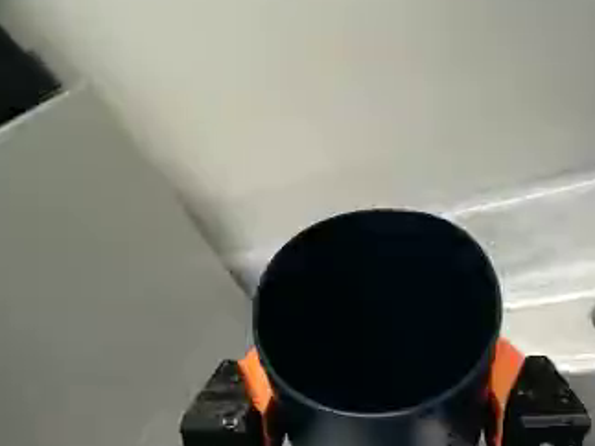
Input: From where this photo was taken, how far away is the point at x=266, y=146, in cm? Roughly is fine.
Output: 48 centimetres
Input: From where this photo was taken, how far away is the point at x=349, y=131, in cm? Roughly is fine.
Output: 44 centimetres
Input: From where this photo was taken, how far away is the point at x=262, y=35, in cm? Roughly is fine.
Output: 41 centimetres
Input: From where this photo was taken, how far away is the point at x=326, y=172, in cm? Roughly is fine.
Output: 47 centimetres
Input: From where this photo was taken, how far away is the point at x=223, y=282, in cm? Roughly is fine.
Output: 49 centimetres
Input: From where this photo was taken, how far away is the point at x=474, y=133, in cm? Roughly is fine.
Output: 40 centimetres
